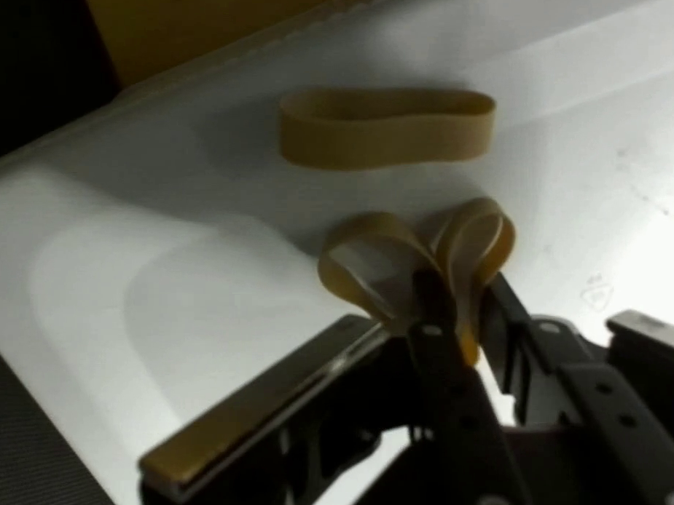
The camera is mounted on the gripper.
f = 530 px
Prompt: depth of the spot at <238, 372>
(in millimeters)
Response: 191 mm

Prompt: Find the depth of the spot at <22, 325>. (in millimeters)
Response: 184 mm

Prompt: Estimate how far from the lens the spot at <88, 184> is. (in millimeters)
Response: 164 mm

